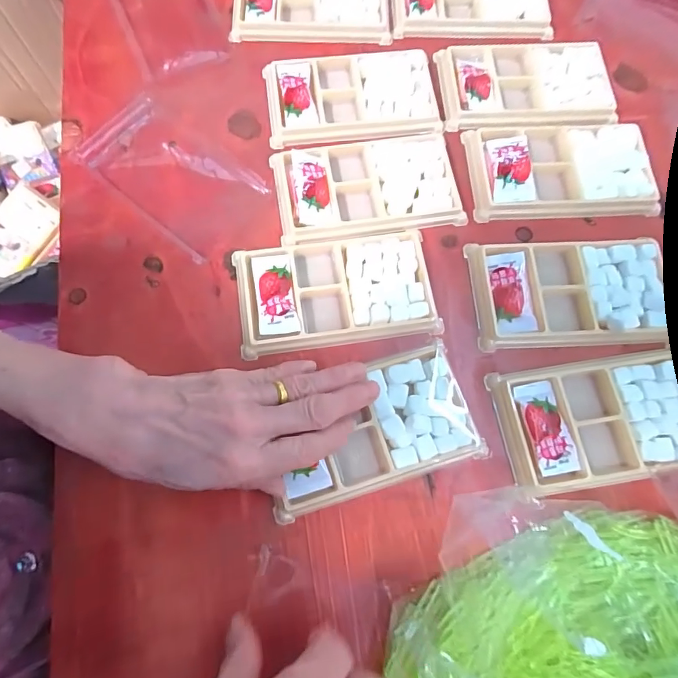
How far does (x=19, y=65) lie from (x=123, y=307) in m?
0.520

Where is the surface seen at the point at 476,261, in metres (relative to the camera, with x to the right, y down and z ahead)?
(0.097, -0.056, 0.325)

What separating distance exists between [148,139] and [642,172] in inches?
15.01

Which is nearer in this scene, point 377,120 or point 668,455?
point 668,455

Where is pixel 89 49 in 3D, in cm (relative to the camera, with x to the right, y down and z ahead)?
(-21.3, -24.7, 35.7)

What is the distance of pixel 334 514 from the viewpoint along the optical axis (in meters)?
0.276

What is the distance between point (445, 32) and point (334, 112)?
0.127 meters

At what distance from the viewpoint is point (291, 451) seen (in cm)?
24.3

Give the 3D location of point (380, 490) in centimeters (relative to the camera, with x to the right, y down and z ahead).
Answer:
(2.5, 9.4, 28.2)

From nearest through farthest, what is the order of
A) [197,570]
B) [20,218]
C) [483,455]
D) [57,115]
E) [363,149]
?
[197,570] < [483,455] < [363,149] < [20,218] < [57,115]

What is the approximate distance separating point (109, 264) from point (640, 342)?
0.374m

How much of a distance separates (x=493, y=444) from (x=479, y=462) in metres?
0.015

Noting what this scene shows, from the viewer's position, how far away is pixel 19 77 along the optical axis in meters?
0.581

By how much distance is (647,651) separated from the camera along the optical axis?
0.844 feet

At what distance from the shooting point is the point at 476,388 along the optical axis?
0.309 metres

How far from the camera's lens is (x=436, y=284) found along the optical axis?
0.325 metres

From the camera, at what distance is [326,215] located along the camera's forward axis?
32.3cm

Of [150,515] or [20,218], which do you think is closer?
[150,515]

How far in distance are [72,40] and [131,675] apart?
1.565 ft

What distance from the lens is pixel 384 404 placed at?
28.6 centimetres

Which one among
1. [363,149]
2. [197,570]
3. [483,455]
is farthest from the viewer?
[363,149]

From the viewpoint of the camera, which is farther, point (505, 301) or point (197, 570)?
point (505, 301)

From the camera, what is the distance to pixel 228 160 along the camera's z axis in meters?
0.338
